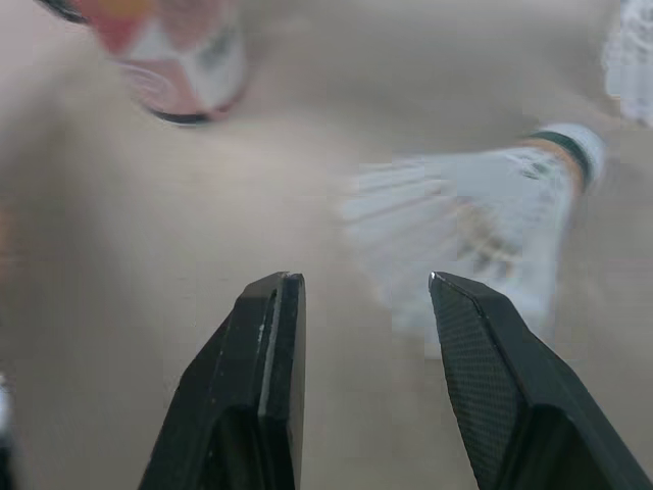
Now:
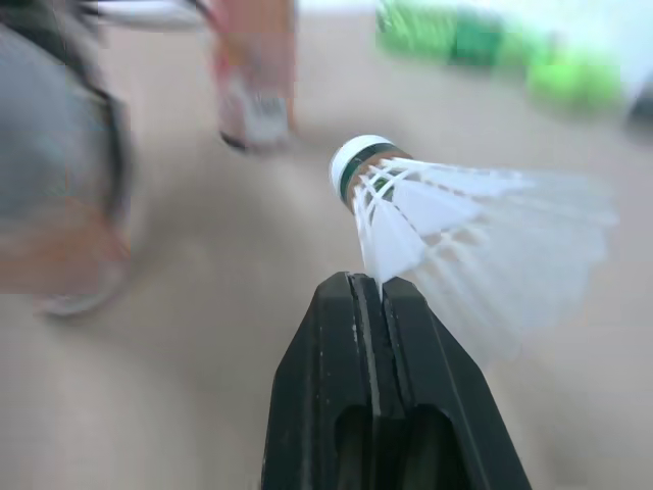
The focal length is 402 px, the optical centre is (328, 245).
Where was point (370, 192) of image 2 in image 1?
moved
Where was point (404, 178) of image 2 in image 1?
moved
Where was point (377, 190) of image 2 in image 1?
moved
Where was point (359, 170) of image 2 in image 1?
moved
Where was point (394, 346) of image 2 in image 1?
on the gripper
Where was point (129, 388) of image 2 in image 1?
[322, 121]
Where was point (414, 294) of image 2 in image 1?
on the gripper
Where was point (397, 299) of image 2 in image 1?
on the gripper
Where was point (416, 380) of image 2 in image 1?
on the gripper
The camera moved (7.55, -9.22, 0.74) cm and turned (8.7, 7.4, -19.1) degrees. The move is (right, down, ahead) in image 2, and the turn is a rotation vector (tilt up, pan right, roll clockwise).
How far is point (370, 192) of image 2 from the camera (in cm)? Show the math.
In image 1: it moved, so can't triangulate
Estimated depth ≈ 11.3 cm
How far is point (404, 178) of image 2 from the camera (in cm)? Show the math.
In image 1: it moved, so can't triangulate
Estimated depth ≈ 11.4 cm
